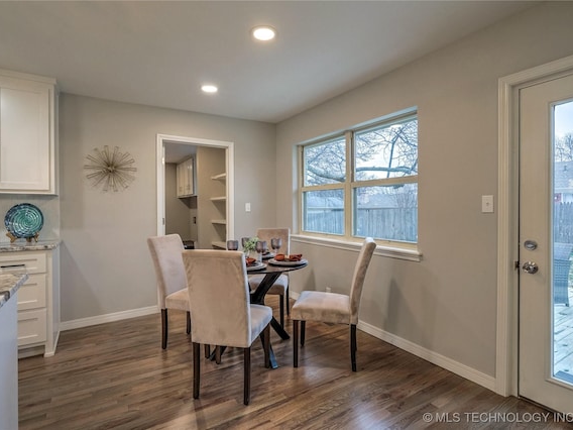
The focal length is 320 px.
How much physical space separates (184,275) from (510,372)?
260 cm

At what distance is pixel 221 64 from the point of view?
2655 mm

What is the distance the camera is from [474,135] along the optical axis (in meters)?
2.23

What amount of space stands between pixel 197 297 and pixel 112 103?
2.64 meters

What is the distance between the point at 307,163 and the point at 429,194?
1.98 m

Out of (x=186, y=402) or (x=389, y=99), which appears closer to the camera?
(x=186, y=402)

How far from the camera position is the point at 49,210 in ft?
10.3

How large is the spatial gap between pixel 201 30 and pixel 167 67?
68cm

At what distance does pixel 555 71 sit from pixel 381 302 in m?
2.08

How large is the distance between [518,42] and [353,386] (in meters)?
2.45

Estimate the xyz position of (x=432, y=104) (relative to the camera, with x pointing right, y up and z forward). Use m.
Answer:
(1.15, 0.87, 2.51)

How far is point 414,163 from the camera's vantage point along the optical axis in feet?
9.27

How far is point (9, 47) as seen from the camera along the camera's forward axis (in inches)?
92.9

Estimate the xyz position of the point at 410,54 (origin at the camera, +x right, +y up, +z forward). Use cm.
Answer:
(97, 126, 250)

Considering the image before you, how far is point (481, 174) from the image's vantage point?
218 cm

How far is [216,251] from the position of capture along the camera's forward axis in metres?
1.92

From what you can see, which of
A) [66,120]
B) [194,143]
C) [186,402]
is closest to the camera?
[186,402]

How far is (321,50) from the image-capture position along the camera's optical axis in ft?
7.98

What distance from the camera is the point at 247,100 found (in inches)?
140

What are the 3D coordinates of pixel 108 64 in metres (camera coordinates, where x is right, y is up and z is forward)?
(-1.48, 1.25, 2.63)

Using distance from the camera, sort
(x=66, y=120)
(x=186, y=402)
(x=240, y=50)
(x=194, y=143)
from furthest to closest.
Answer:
1. (x=194, y=143)
2. (x=66, y=120)
3. (x=240, y=50)
4. (x=186, y=402)

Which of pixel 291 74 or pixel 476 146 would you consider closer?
pixel 476 146

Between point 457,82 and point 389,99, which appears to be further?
point 389,99
